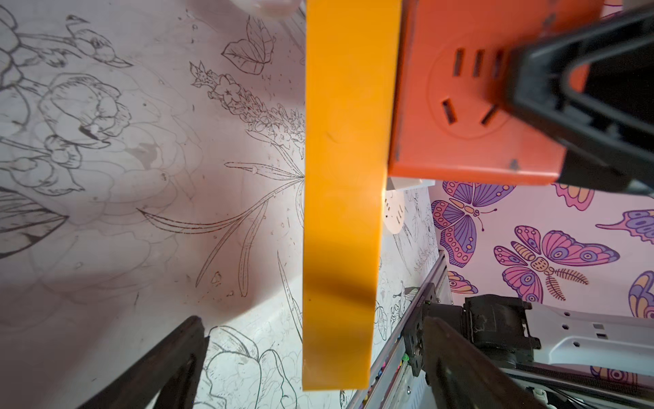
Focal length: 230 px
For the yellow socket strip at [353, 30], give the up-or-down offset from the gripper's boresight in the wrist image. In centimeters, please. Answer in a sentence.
Relative to where the jaws point in the wrist view, the yellow socket strip is 9.9 cm up.
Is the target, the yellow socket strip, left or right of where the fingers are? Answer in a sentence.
Relative to the gripper, the yellow socket strip is on the right.
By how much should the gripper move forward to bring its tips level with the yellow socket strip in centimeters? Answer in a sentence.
For the fingertips to be even with the yellow socket strip, the arm must advance 1.8 cm.
